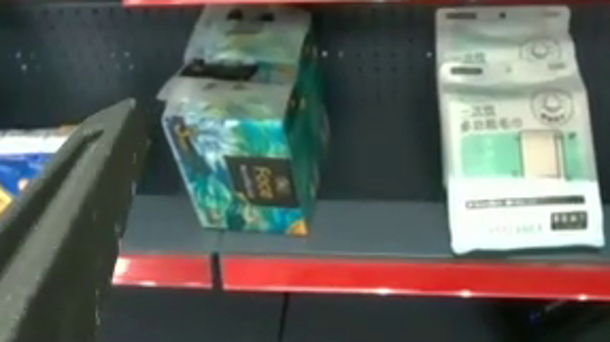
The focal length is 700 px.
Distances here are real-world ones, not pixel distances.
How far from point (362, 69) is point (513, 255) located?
340 millimetres

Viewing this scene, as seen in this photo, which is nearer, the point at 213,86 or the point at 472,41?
the point at 213,86

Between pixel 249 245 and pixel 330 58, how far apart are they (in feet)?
0.953

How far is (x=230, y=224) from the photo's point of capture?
32.46 inches

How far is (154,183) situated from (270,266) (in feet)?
0.666

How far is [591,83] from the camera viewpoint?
920 millimetres

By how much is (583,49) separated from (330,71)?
13.45 inches

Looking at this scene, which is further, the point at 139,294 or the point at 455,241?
the point at 139,294

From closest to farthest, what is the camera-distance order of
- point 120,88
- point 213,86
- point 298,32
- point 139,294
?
point 213,86, point 298,32, point 120,88, point 139,294

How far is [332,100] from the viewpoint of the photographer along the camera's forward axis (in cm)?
98.8

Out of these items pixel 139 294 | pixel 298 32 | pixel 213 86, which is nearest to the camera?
pixel 213 86

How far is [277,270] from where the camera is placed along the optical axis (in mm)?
807

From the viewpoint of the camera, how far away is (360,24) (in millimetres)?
912

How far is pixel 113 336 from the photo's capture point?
1156 mm

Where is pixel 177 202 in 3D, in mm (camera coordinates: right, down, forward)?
(-154, 40, 877)

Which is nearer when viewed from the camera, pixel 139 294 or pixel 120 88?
pixel 120 88

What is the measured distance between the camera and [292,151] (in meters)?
0.736

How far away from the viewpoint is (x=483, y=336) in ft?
3.616

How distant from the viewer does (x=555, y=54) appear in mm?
836

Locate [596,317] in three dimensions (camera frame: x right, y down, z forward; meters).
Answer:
(0.483, 0.243, 1.111)

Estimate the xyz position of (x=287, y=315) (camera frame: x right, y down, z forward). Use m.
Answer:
(-0.024, 0.239, 1.153)

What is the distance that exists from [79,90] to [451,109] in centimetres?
54.0

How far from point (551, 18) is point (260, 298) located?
64.8cm
